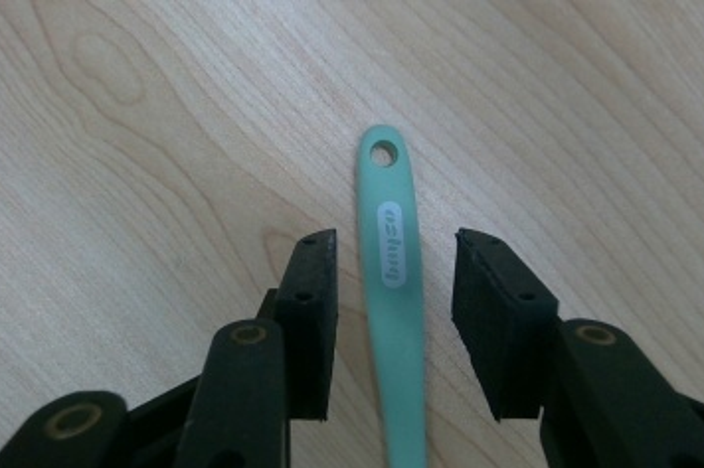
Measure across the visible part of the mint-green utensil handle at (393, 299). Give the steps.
Physical size ≈ 1.6 cm
Edge pixels: (367, 302), (422, 297)
Size in the image = √((422 - 367)² + (302 - 297)²) = 55 px
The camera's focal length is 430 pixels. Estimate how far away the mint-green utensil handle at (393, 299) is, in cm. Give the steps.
Depth = focal length × physical size / size in the image = 430 × 1.6 / 55 = 12.5 cm
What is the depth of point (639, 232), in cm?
13.7
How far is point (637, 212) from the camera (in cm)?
13.7
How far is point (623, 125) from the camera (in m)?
0.14
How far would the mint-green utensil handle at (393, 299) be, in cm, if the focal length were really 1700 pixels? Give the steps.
Depth = focal length × physical size / size in the image = 1700 × 1.6 / 55 = 49.5 cm
